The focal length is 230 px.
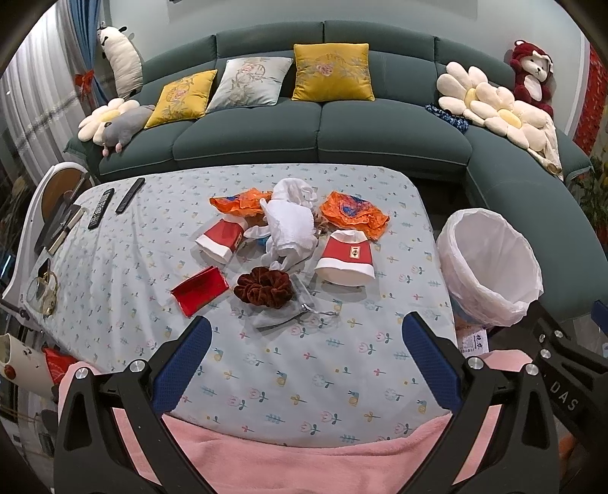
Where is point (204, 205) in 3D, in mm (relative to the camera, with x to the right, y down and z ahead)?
(-233, -96, 503)

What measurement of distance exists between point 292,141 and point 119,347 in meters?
0.895

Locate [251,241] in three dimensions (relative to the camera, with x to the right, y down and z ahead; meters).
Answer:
(-0.099, -0.010, 0.427)

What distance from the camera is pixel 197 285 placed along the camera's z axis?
35.1 centimetres

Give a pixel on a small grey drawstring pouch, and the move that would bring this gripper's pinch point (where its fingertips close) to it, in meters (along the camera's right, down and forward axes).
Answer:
(289, 314), offset (-0.022, 0.059, 0.187)

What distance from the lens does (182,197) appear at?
20.92 inches

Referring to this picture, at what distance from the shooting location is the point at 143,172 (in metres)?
1.003

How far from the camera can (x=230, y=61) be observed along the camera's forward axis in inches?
41.14

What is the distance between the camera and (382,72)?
102.1 cm

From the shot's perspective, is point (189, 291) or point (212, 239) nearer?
point (189, 291)

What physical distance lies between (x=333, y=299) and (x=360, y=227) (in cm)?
14.0

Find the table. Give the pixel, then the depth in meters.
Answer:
(113,273), 0.390 meters

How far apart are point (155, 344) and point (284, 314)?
0.730 feet

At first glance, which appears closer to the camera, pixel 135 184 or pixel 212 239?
pixel 212 239

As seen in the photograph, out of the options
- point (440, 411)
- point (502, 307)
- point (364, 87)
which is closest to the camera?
point (440, 411)

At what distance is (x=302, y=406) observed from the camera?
24.8 centimetres

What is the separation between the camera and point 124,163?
3.181ft

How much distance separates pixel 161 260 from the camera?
408 millimetres

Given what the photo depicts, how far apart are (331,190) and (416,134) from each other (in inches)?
24.25
